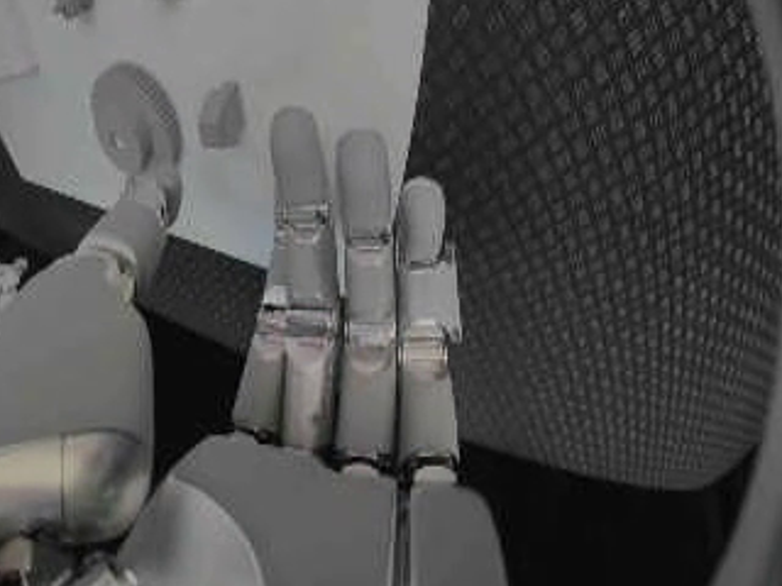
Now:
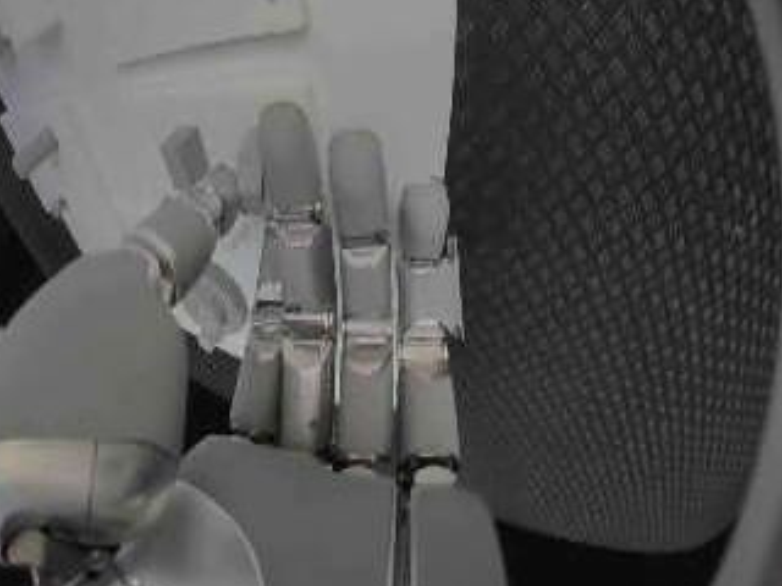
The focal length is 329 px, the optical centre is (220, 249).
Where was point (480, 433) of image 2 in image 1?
[496, 306]
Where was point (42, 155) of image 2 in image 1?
out of view
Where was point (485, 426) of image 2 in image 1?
[504, 291]
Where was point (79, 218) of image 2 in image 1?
out of view
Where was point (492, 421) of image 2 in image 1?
[515, 279]
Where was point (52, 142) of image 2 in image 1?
out of view
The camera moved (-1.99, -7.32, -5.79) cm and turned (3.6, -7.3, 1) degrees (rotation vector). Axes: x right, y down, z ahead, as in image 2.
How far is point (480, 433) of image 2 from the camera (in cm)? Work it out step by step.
In image 1: (496, 306)
Lens distortion: too large to triangulate
Depth by eye ≈ 17.1 cm
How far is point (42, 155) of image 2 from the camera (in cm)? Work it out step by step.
In image 1: out of view, so can't triangulate
Depth by eye ≈ 22.4 cm
